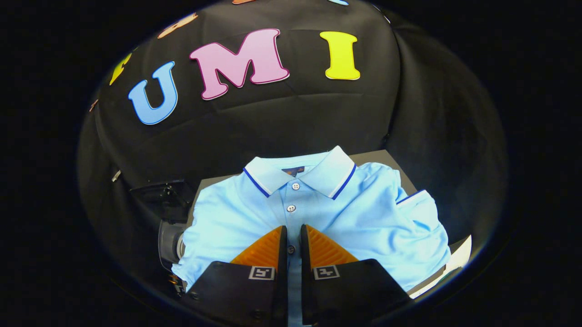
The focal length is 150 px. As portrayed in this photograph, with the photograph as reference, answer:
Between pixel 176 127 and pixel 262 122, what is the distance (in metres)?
0.428

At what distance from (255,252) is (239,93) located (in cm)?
58.7

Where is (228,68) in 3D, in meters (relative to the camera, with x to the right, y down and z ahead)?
(-0.255, -0.425, 0.390)

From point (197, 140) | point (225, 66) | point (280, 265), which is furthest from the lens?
point (197, 140)

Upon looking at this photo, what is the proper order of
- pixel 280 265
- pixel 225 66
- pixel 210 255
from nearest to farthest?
1. pixel 280 265
2. pixel 210 255
3. pixel 225 66

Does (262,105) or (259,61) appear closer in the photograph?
(259,61)

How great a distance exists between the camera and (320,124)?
62.4 centimetres

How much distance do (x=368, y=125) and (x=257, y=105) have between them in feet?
1.769

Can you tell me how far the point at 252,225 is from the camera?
17.9 centimetres

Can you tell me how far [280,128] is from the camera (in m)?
0.613

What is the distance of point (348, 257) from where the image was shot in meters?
0.080

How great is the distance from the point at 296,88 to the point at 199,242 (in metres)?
0.609

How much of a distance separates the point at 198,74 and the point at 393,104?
91.1 centimetres

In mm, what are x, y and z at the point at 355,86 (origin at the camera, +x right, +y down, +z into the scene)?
(266, -399, 512)

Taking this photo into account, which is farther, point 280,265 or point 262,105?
point 262,105

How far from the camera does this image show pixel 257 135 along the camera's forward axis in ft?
2.009

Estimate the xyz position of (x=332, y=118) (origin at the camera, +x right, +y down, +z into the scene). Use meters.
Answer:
(0.167, -0.240, 0.610)

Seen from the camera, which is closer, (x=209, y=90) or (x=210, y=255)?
(x=210, y=255)

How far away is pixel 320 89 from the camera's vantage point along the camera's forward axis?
51.5 centimetres

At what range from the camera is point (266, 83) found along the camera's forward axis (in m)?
0.471

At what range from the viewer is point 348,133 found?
0.671 meters

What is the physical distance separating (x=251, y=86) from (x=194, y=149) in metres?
0.427

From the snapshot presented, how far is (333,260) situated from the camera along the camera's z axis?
79 mm
